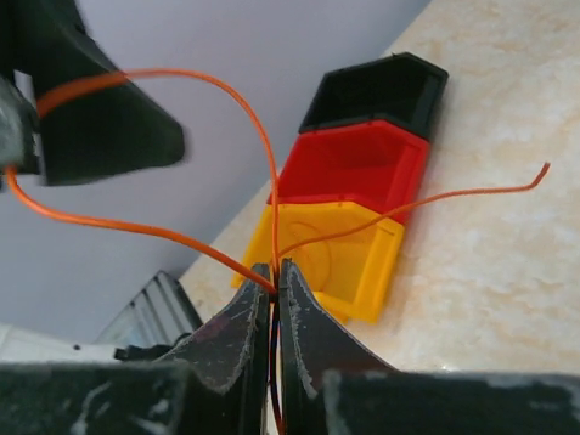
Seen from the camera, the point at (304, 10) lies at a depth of 763 millimetres.
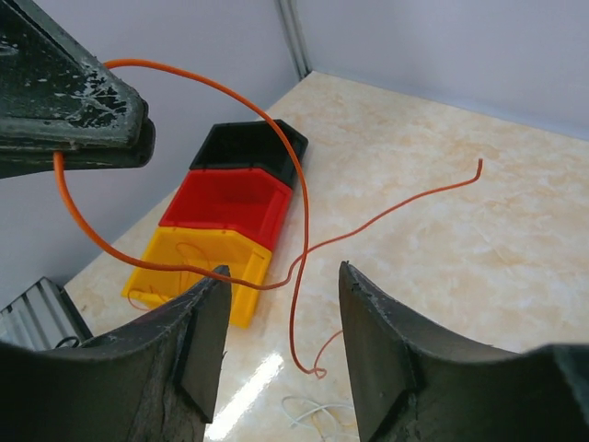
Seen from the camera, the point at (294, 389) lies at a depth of 436 millimetres.
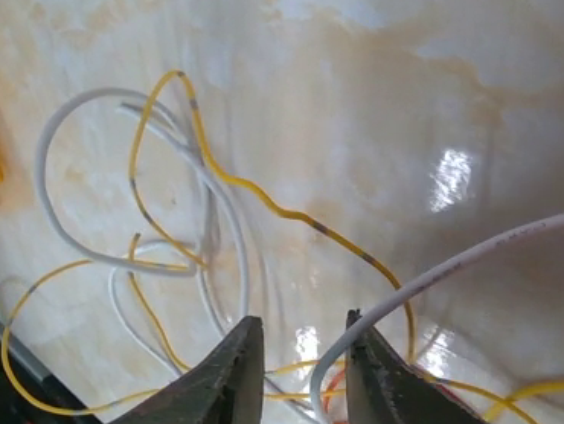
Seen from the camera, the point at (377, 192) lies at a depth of 147 millimetres.
